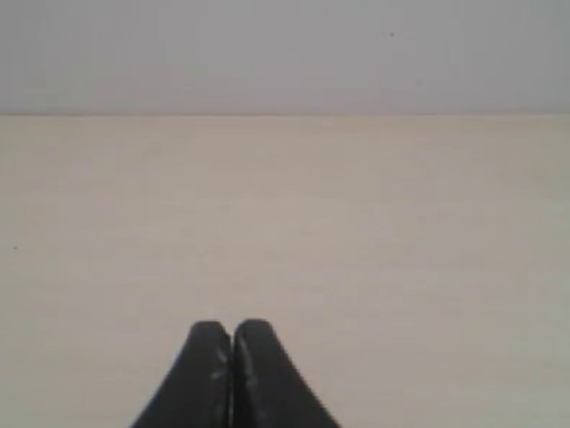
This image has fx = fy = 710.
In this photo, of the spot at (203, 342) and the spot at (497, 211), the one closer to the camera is the spot at (203, 342).
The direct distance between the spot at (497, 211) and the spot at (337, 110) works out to 20 centimetres.
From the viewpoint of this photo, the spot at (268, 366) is 10 centimetres away.
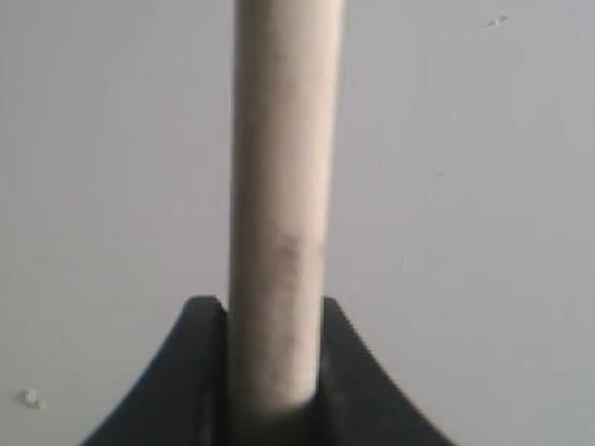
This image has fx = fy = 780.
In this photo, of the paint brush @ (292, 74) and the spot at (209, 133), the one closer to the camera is the paint brush @ (292, 74).
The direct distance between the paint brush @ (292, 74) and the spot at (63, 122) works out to 59 centimetres.
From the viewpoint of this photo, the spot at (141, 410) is 9 centimetres away.
